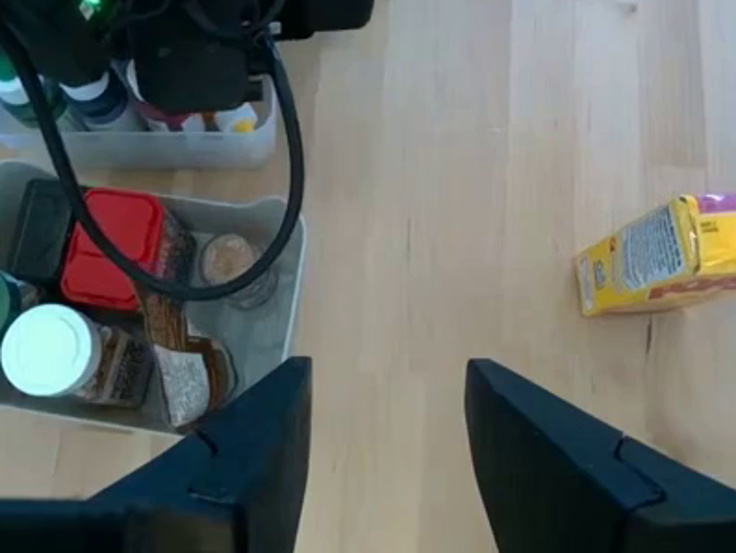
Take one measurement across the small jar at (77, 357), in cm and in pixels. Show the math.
Actual size ≈ 3.9 cm
Edges: (73, 397), (83, 316)
Size in the image = sqrt((83 - 73)^2 + (397 - 316)^2) = 82 px
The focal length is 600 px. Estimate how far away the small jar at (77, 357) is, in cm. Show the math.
Distance = focal length * actual size / size in the image = 600 * 3.9 / 82 = 28.5 cm
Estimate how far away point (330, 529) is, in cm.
37.3
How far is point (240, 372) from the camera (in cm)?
39.4
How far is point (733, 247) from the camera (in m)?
0.281
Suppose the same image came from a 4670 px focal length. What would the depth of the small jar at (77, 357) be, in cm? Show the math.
Distance = focal length * actual size / size in the image = 4670 * 3.9 / 82 = 222.1 cm
